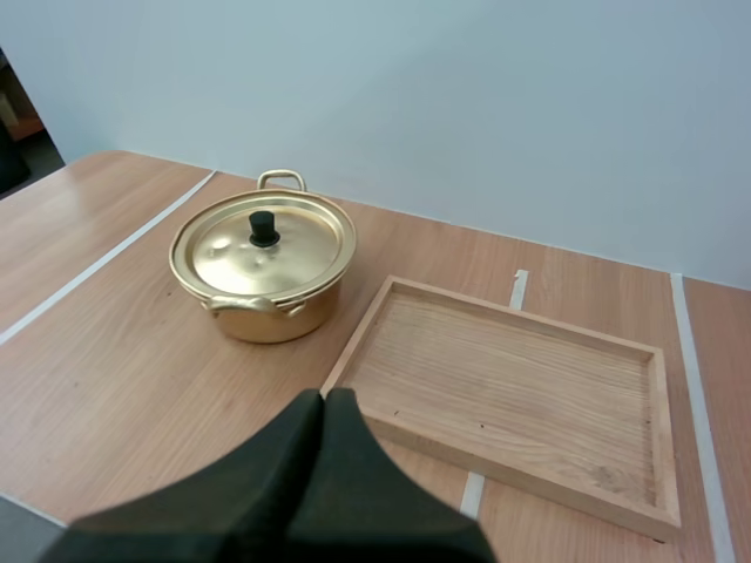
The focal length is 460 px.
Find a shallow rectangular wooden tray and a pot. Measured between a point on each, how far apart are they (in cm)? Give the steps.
Shallow rectangular wooden tray: pixel (535, 404), depth ≈ 37.6 cm
Pot: pixel (264, 257), depth ≈ 40.5 cm
Difference in the image plane ≈ 26.2 cm
Depth difference = 40.5 − 37.6 = 2.9 cm
Straight-line distance = √(difference in the image plane² + depth difference²) = √(26.2² + 2.9²) = 26.4 cm
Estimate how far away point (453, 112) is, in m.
0.489
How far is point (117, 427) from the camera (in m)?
0.363
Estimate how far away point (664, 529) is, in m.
0.298
